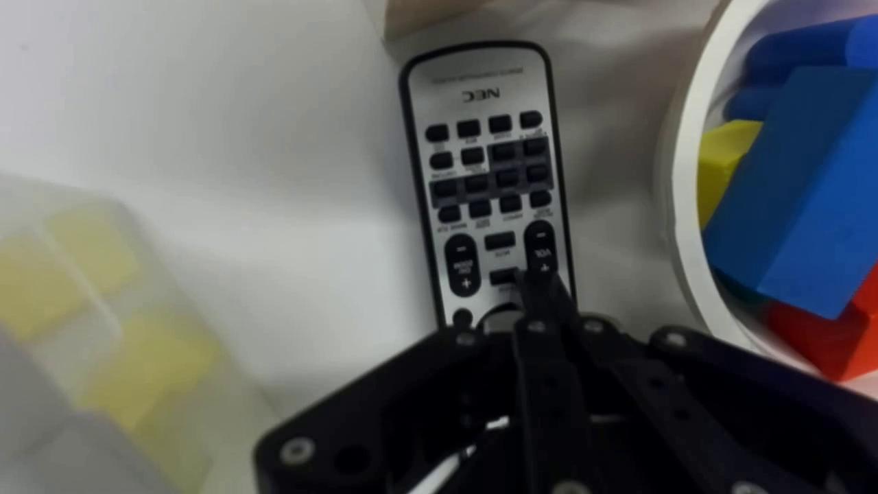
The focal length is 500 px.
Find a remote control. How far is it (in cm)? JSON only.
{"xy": [477, 90], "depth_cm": 17.2}
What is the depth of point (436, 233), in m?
0.181
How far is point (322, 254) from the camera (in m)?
0.188
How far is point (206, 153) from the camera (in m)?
0.177
